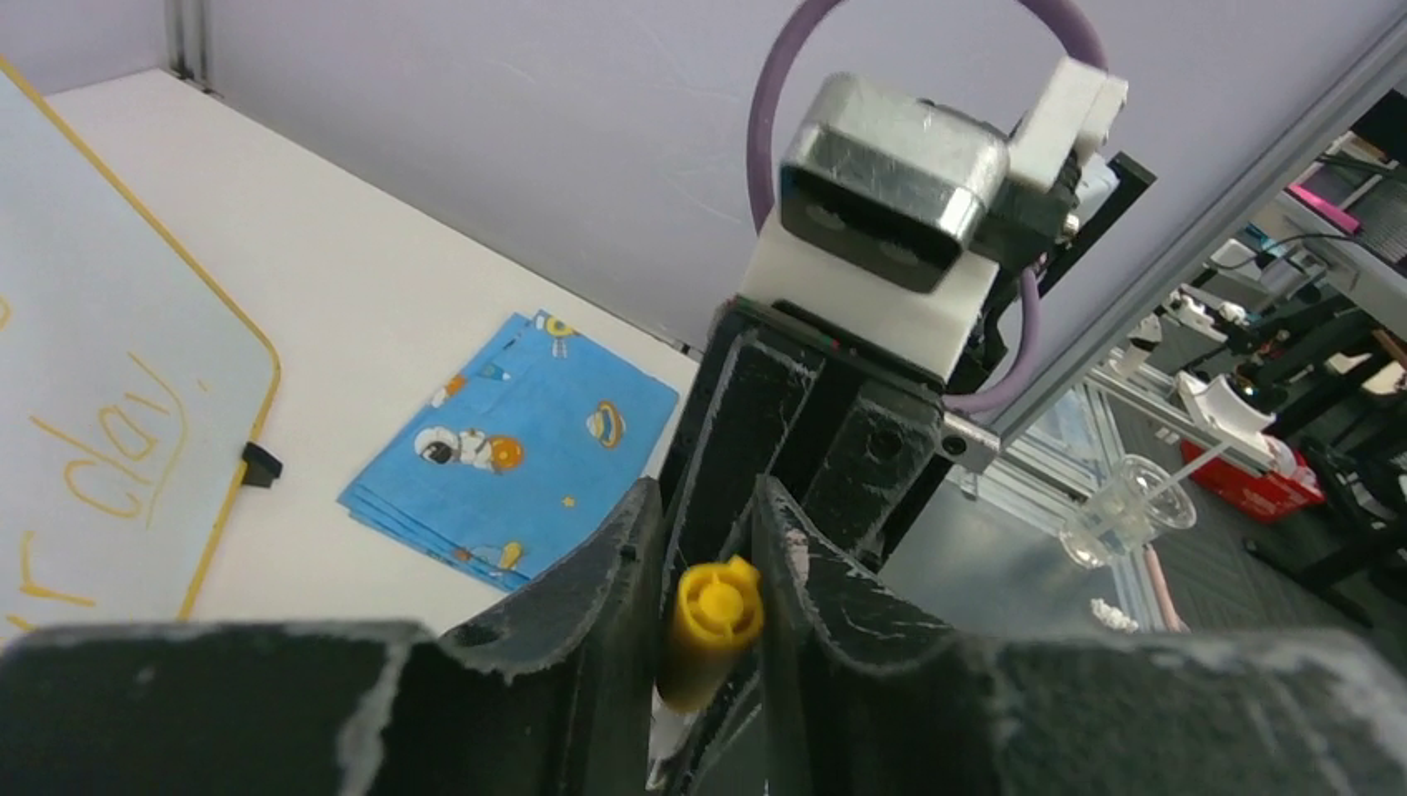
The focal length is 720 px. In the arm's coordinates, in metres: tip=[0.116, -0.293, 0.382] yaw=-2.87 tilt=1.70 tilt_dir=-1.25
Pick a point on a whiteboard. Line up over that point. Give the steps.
Whiteboard: at (138, 365)
Going straight down, the gripper lands: below the picture
Error right in the picture ≈ -0.244 m
Error up in the picture ≈ 0.222 m
Picture right, in the arm's axes = (cos(yaw), sin(yaw)) = (cos(-2.87), sin(-2.87)) = (-0.963, -0.268)
Picture up, in the arm's axes = (-sin(yaw), cos(yaw)) = (0.268, -0.963)
Move = error right * picture right + error up * picture up = -0.244 * (-0.963, -0.268) + 0.222 * (0.268, -0.963) = (0.294, -0.148) m
Goal = tip + move = (0.116, -0.293) + (0.294, -0.148) = (0.410, -0.441) m
Distance to move = sqrt(0.294^2 + (-0.148)^2) = 0.329 m
Lined up to begin with (within 0.02 m)? 0.329 >= 0.02, so no
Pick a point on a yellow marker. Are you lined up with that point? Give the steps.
Yellow marker: at (715, 629)
Going straight down, the gripper lands: below the picture
Error right in the picture ≈ -0.005 m
Error up in the picture ≈ -0.042 m (measured in the arm's xy plane; from this camera angle, the point appears above the landing spot)
Picture right, in the arm's axes = (cos(yaw), sin(yaw)) = (cos(-2.87), sin(-2.87)) = (-0.963, -0.268)
Picture up, in the arm's axes = (-sin(yaw), cos(yaw)) = (0.268, -0.963)
Move = error right * picture right + error up * picture up = -0.005 * (-0.963, -0.268) + (-0.042) * (0.268, -0.963) = (-0.006, 0.042) m
Goal = tip + move = (0.116, -0.293) + (-0.006, 0.042) = (0.110, -0.251) m
Distance to move = sqrt((-0.006)^2 + 0.042^2) = 0.042 m
Lined up (within 0.02 m)? 0.042 >= 0.02, so no
